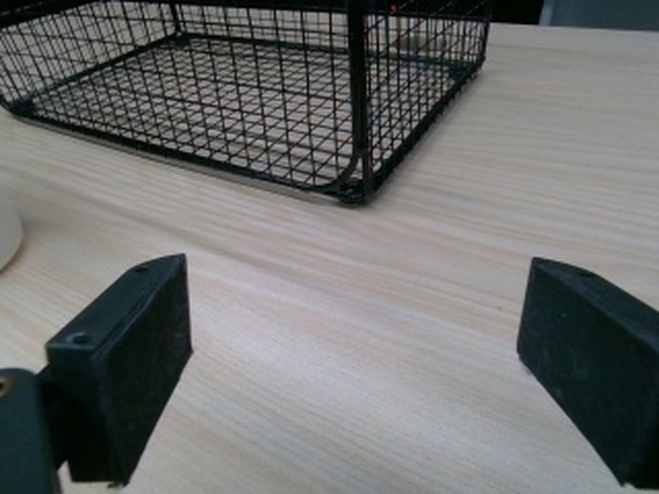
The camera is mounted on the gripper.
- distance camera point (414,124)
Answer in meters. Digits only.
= 0.295
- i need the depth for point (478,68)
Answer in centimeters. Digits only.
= 34.5
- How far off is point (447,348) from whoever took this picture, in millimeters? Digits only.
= 162
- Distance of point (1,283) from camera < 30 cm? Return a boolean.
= True
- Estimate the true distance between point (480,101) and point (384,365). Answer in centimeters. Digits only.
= 22.8
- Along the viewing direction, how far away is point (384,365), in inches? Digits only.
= 6.2
